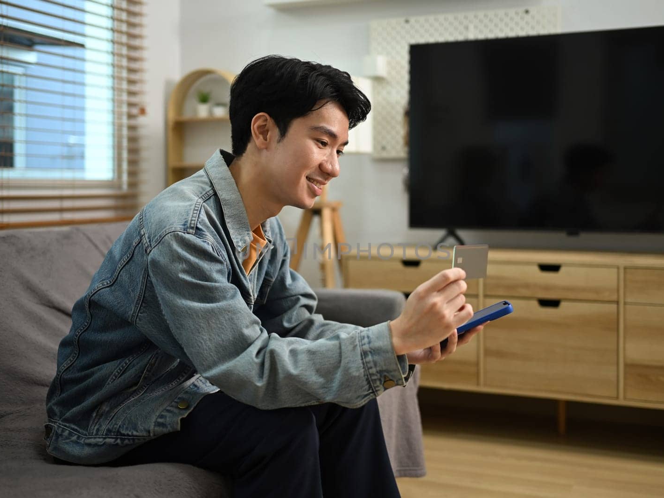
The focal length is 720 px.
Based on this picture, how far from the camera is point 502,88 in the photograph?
279 centimetres

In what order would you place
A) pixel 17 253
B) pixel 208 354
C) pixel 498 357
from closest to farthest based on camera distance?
pixel 208 354, pixel 17 253, pixel 498 357

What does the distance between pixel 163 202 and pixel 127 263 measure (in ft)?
0.40

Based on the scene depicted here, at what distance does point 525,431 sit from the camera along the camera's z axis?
278 cm

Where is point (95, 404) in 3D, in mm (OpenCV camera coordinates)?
(-414, 272, 1269)

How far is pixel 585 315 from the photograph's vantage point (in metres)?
2.52

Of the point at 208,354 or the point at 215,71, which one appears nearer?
the point at 208,354

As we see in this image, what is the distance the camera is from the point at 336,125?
4.39 feet

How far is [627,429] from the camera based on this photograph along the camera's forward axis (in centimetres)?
279

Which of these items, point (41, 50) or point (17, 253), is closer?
point (17, 253)

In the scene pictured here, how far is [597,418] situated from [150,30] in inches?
103

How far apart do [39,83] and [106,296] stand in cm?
183

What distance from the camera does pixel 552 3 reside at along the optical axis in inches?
114

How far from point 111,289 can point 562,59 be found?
2.06 metres

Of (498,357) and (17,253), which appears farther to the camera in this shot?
(498,357)

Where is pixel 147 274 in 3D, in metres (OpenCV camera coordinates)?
(-0.30, 0.04, 1.19)

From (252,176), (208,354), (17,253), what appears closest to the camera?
(208,354)

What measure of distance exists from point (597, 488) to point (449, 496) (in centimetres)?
47

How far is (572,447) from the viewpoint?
2604mm

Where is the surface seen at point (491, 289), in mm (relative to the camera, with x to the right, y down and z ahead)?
(588, 150, 2655)

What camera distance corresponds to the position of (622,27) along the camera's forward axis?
9.12 ft

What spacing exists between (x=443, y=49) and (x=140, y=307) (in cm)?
204

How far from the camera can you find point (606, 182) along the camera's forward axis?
2659 millimetres
